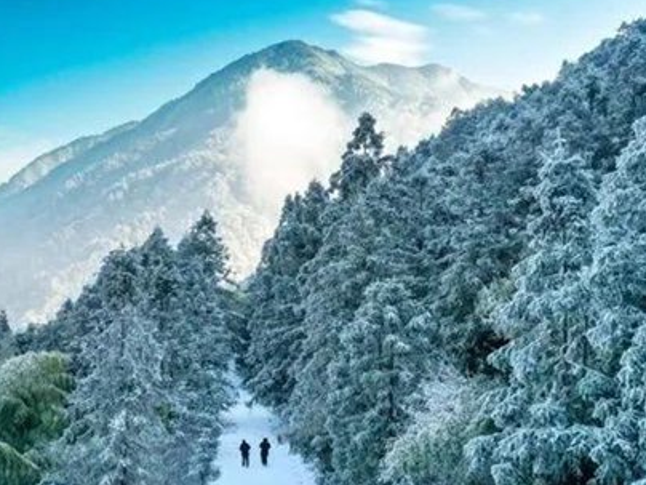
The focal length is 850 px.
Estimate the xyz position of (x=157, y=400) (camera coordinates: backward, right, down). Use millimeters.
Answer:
(-25978, -5098, 4876)

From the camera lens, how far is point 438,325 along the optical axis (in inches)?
1160

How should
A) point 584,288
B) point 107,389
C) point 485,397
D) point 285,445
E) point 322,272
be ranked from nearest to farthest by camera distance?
point 584,288, point 485,397, point 107,389, point 322,272, point 285,445

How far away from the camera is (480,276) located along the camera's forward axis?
27.4m

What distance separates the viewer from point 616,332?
12.2 metres

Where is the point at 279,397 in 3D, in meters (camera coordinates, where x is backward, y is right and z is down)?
(-51.44, -2.67, 9.42)

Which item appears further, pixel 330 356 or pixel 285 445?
pixel 285 445

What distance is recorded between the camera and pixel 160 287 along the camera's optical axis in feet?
124

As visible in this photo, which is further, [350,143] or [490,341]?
[350,143]

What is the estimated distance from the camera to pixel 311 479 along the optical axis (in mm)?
39223

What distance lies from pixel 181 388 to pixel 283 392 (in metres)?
15.8

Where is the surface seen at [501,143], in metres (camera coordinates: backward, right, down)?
(-74.51, 15.39, -8.55)

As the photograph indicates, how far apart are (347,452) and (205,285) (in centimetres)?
2340

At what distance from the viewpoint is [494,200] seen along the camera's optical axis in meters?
29.9

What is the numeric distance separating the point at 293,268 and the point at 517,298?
3731 cm

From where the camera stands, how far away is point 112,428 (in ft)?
74.5

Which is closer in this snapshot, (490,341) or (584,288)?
(584,288)

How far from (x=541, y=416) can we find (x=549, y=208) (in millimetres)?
3512

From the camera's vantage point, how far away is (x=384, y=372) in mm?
24798

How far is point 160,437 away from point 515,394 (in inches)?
520

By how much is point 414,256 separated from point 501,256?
2892 millimetres

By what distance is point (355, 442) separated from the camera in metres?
25.4

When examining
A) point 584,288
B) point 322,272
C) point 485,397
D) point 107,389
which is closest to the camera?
point 584,288
